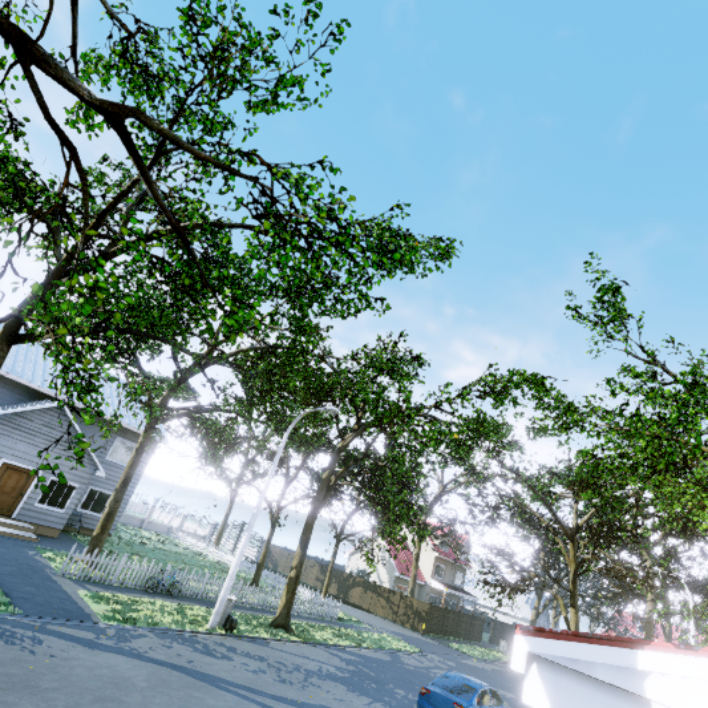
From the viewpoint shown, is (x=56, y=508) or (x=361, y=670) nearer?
(x=361, y=670)

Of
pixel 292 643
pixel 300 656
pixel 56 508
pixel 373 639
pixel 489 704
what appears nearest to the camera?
pixel 489 704

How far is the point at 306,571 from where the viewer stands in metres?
42.3

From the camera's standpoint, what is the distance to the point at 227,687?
10.5 metres

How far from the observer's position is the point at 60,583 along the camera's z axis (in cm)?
1406

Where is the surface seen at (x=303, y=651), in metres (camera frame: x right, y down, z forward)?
(-1.94, 11.50, 16.26)

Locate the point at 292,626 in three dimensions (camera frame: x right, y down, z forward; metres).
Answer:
(-2.82, 12.65, 19.58)

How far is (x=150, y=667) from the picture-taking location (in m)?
10.2

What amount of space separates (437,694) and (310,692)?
3711mm

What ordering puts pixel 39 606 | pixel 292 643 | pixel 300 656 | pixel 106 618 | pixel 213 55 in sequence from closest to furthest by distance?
1. pixel 213 55
2. pixel 39 606
3. pixel 106 618
4. pixel 300 656
5. pixel 292 643

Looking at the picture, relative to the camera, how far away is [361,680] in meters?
14.9

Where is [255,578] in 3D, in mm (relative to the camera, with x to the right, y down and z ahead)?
(-5972, 13692, 25781)

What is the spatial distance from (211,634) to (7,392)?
653 inches

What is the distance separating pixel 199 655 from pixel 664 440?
14155 millimetres

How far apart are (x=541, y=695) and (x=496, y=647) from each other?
48542 mm

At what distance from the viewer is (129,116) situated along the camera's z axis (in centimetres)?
522

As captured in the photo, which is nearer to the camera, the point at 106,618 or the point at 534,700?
the point at 534,700

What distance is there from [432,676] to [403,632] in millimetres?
12071

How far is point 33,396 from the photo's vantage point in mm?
22688

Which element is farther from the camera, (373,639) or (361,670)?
(373,639)

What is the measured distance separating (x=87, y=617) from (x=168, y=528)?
29.9 meters

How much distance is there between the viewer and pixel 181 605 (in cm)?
1656

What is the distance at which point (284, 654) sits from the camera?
15.1 m
